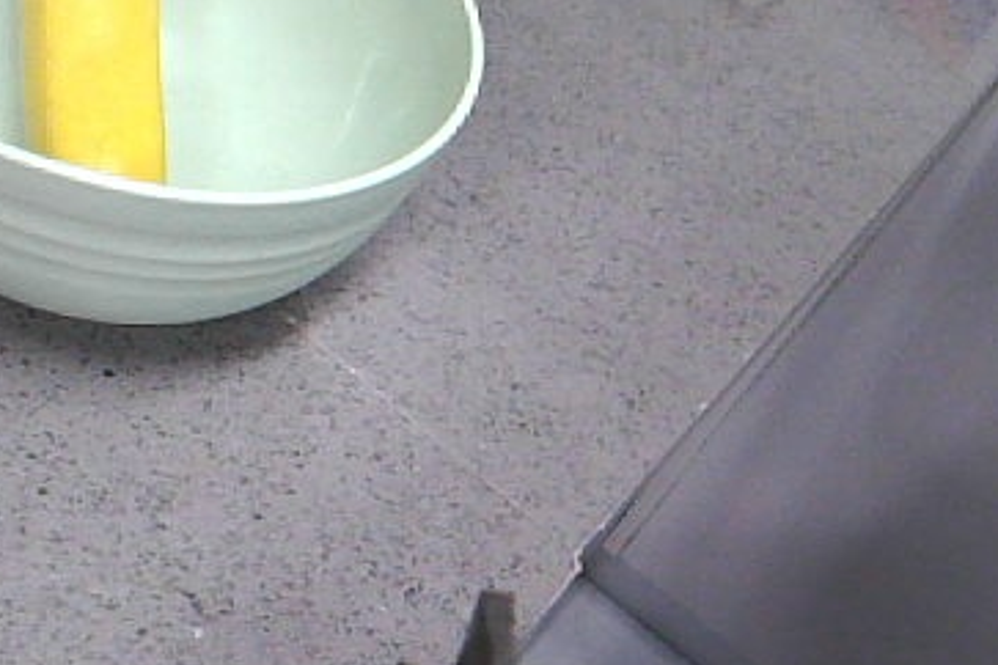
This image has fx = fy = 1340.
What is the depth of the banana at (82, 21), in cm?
38.0
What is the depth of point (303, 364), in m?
0.424
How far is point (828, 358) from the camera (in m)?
1.111
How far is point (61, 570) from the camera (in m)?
0.352
